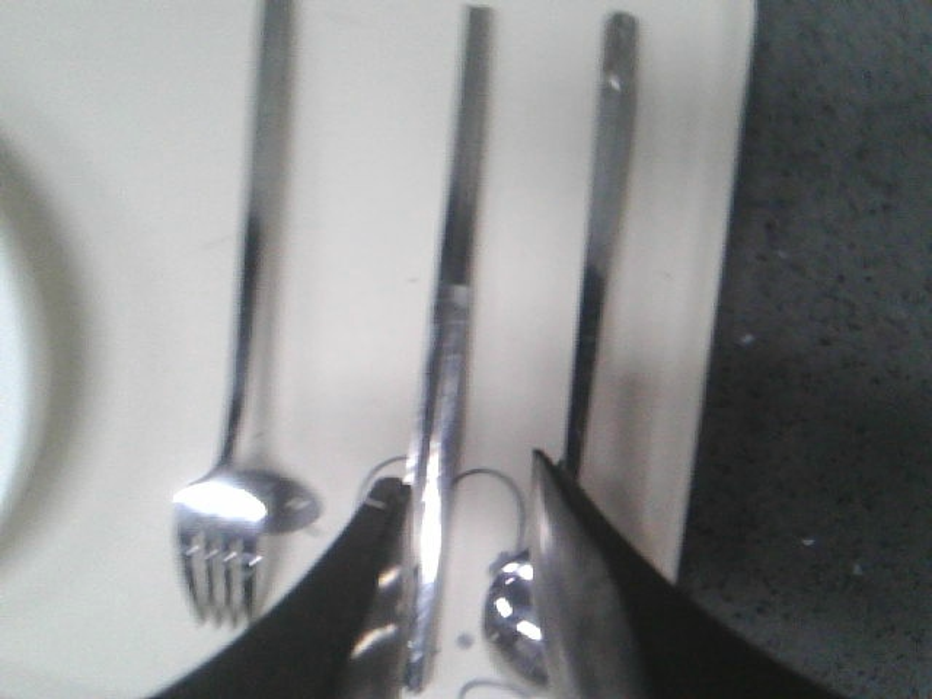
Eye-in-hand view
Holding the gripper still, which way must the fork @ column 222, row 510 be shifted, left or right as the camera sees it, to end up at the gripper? right
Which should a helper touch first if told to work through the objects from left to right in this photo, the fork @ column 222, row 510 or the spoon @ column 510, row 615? the fork
